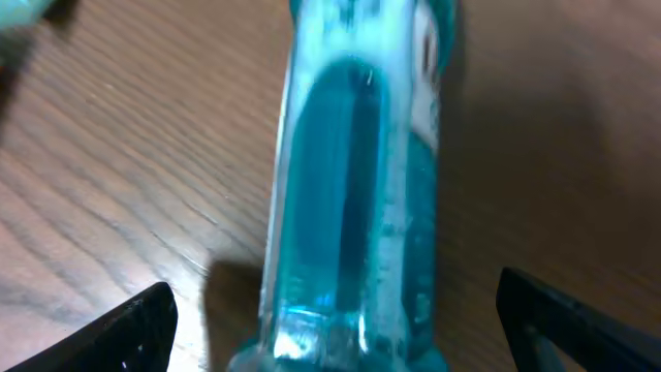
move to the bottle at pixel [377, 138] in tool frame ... right 0.4 in; up 2.0 in; back 0.2 in
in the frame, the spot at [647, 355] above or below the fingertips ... below
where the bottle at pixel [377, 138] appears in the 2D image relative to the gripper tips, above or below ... above
